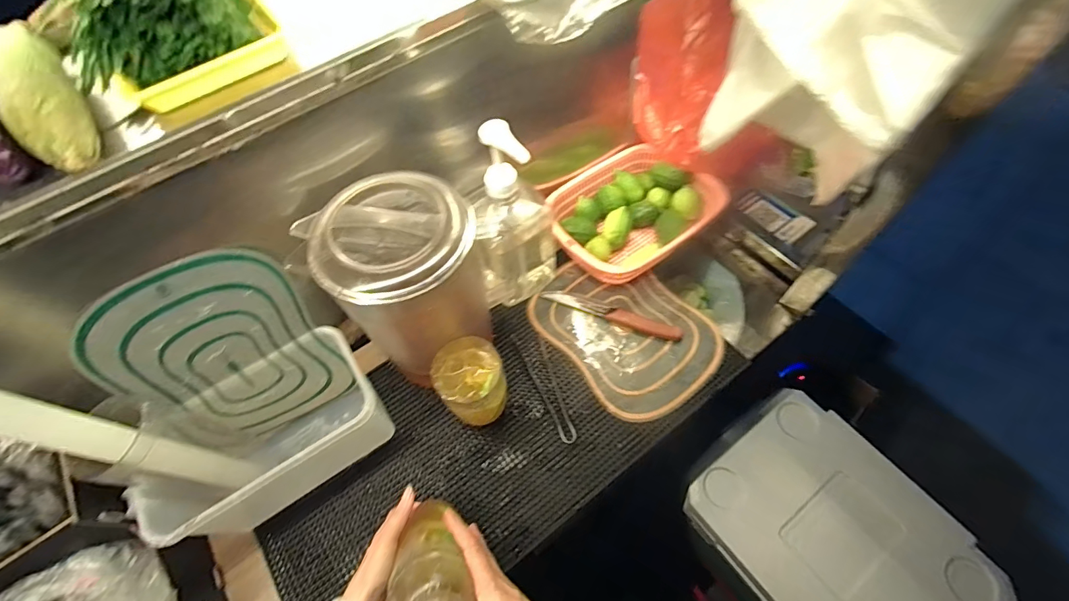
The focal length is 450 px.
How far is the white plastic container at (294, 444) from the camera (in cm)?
57.3
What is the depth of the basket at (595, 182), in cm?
77.3
